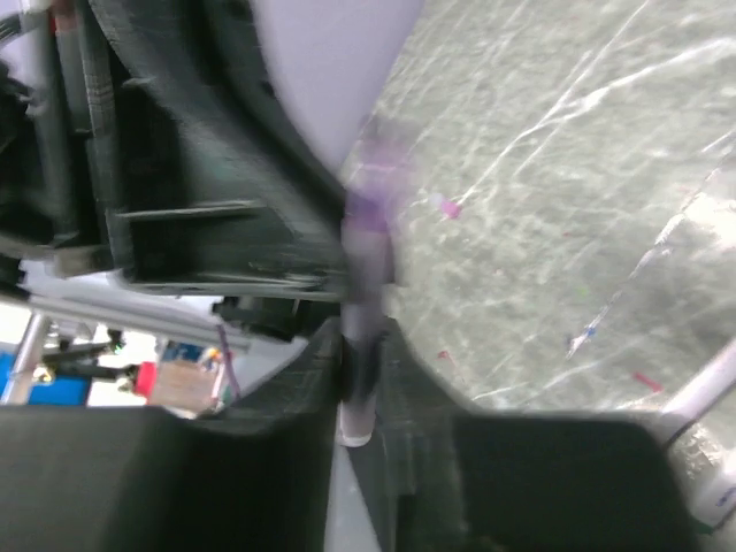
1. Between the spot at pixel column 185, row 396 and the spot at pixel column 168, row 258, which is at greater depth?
The spot at pixel column 185, row 396
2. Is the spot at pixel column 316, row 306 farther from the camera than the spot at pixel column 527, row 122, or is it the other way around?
The spot at pixel column 316, row 306
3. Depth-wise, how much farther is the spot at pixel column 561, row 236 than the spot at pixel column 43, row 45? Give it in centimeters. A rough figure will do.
19 cm
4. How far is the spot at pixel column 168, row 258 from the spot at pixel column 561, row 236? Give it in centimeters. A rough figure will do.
27 cm
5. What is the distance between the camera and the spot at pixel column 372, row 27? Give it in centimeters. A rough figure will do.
64 cm
